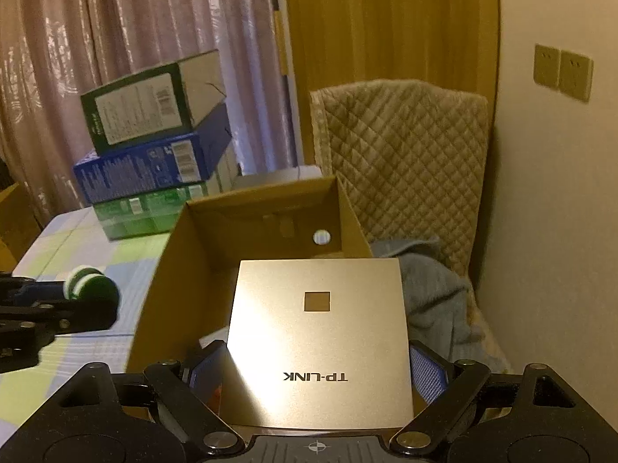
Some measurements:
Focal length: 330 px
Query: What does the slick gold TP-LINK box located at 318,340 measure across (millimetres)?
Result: About 76 mm, judging by the image.
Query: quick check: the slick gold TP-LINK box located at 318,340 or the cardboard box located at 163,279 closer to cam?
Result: The slick gold TP-LINK box sits closer.
